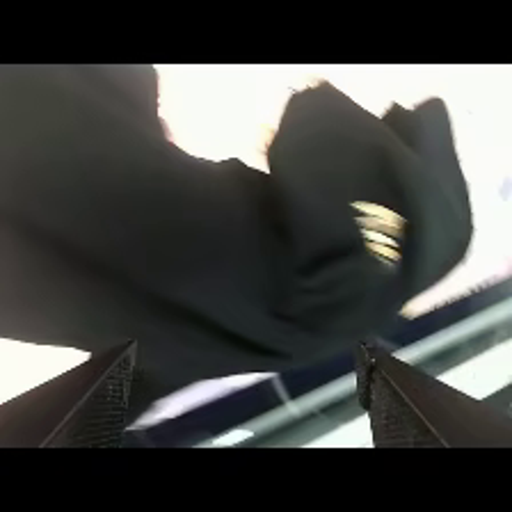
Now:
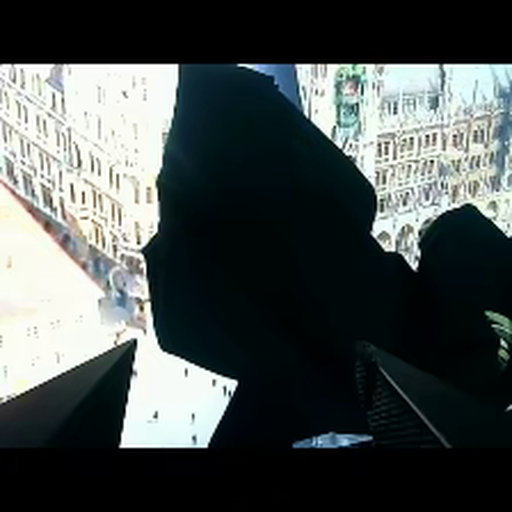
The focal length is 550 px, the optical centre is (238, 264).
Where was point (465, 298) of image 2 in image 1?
[338, 199]
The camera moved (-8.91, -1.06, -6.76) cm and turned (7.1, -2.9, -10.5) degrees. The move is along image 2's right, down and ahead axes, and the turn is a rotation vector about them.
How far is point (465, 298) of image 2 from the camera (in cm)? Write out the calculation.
Same point in image 1: (338, 199)
Lens distortion: small
With the camera's turn undone = (338, 199) rotated by (-7.1, 2.9, 10.5) degrees = (370, 289)
Disparity in x = 370 − 465 = -95 px
Pixels from centre = 370 − 238 = 132 px
Depth = (focal length × move right − pixels from centre × move ahead) ÷ disparity = (550 × (-8.91) − 132 × (-6.76)) ÷ (-95) = (-4900.5 − (-892.32)) ÷ (-95) = -4008.18 ÷ (-95) = 42.2 cm
